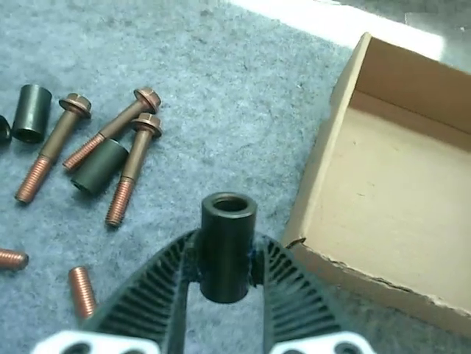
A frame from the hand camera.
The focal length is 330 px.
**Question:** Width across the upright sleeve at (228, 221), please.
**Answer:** 1.9 cm

